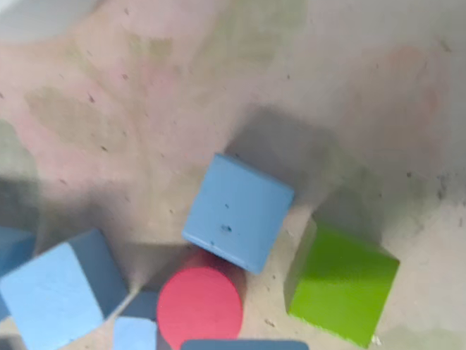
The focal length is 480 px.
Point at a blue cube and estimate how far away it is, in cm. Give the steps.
Position in the image: (242, 202)
Edges: (219, 256), (256, 171)
Apparent span = √((256 - 219)² + (256 - 171)²) = 93 px
Real span ≈ 3.0 cm
Distance from the camera = focal length · real span / apparent span = 480 · 3.0 / 93 = 15.5 cm
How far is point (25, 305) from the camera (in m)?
0.166
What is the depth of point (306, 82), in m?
0.189
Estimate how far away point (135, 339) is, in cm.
16.5
